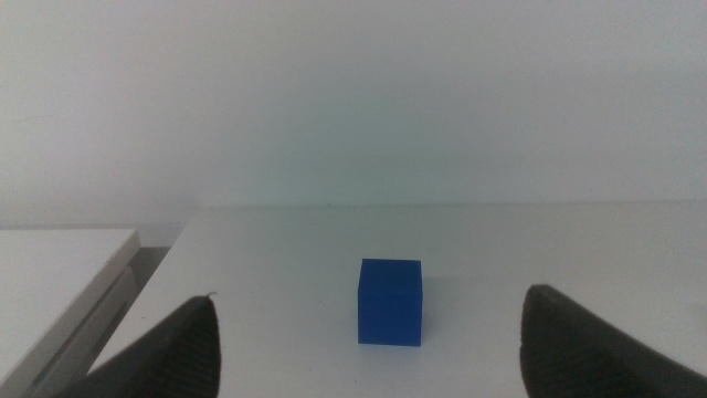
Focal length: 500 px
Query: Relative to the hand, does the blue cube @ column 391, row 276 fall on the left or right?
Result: Right for the blue cube @ column 391, row 276.
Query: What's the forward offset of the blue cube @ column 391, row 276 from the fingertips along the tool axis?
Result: Close to 0.252m.
